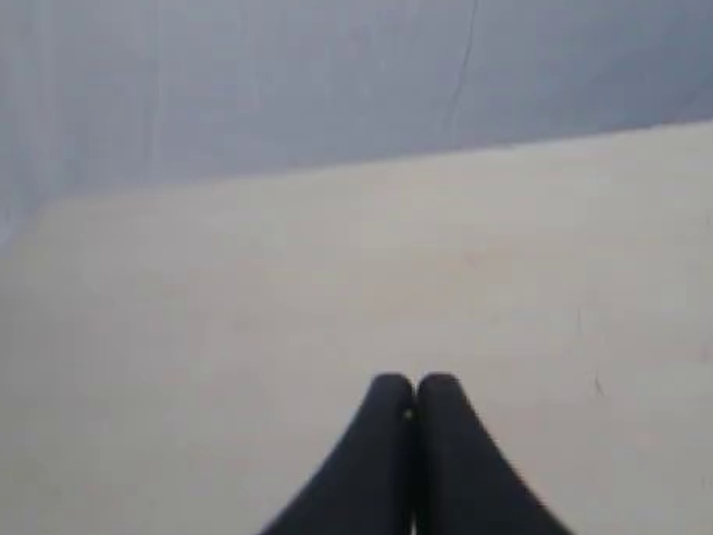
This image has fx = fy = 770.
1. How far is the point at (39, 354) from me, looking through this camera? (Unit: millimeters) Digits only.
554
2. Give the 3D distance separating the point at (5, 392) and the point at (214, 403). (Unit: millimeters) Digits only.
154
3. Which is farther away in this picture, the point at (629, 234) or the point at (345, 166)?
point at (345, 166)
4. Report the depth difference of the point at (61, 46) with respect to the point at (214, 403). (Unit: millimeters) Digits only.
286
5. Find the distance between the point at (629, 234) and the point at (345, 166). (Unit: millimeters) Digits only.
302
